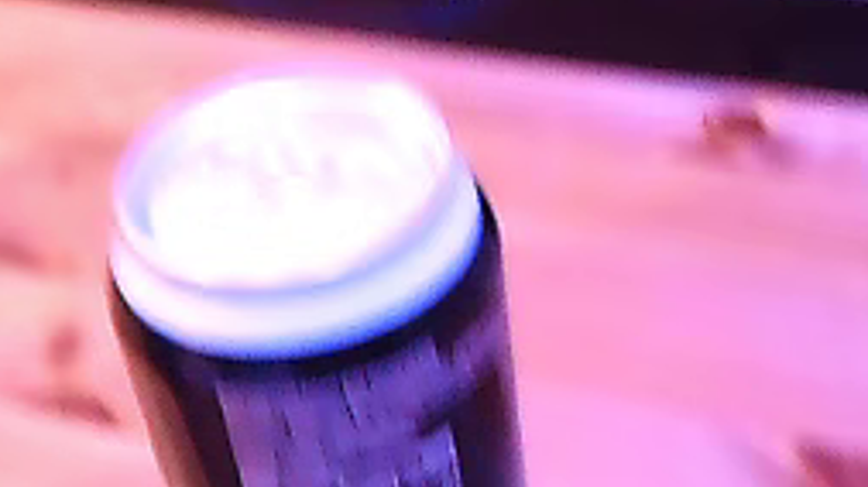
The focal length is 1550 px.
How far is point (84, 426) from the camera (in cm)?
37.6
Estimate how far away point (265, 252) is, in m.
0.230
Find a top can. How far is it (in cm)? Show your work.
Location: (296, 210)
Endpoints: (114, 216), (482, 216)
Apparent size = 482 - 114 = 368 px
Actual size ≈ 5.7 cm
Depth = focal length · actual size / apparent size = 1550 · 5.7 / 368 = 24.0 cm
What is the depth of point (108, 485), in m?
0.359
